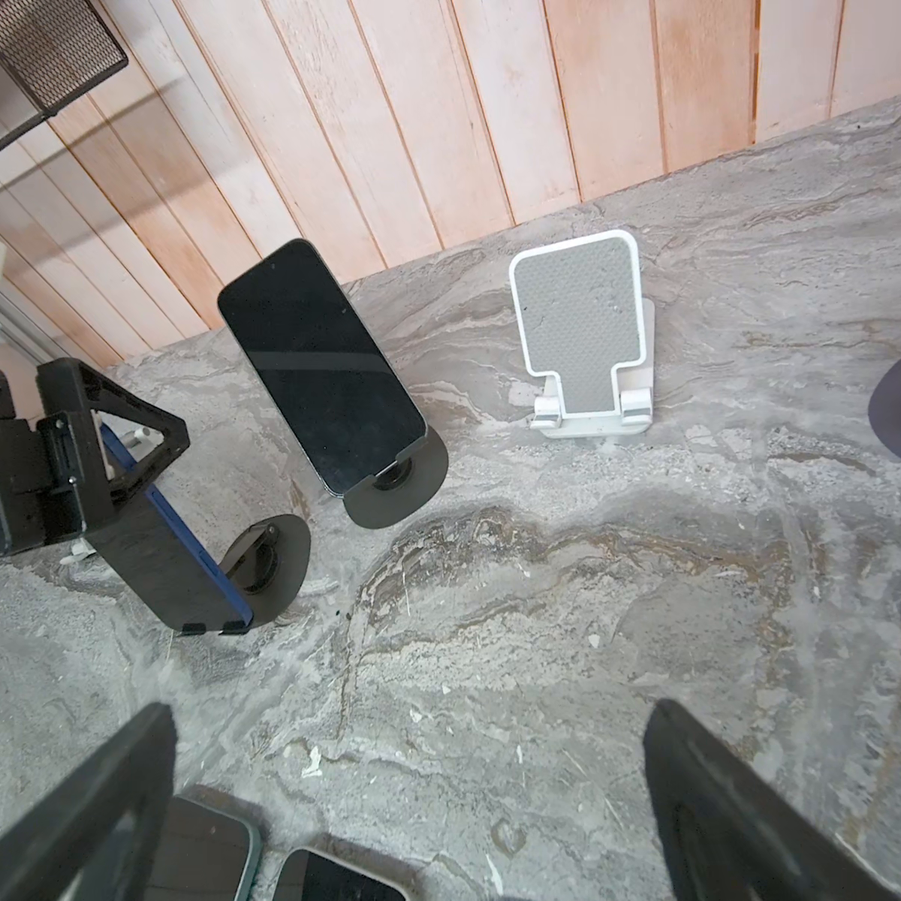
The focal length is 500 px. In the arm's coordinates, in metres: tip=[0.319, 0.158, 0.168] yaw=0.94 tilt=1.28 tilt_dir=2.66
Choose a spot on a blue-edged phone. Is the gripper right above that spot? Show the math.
Blue-edged phone: pixel (191, 537)
Spot straight below the gripper: (580, 853)
Offset right in the picture ~ -0.158 m
Offset up in the picture ~ 0.128 m
Picture right, in the arm's axes = (cos(yaw), sin(yaw)) = (cos(0.94), sin(0.94)) = (0.590, 0.808)
Picture up, in the arm's axes = (-sin(yaw), cos(yaw)) = (-0.808, 0.590)
Move = offset right * picture right + offset up * picture up = -0.158 * (0.590, 0.808) + 0.128 * (-0.808, 0.590) = (-0.197, -0.052) m
Goal = tip + move = (0.319, 0.158) + (-0.197, -0.052) = (0.122, 0.106) m
Length of the move = sqrt((-0.197)**2 + (-0.052)**2) = 0.204 m
Lined up (within 0.02 m)? 0.204 >= 0.02, so no
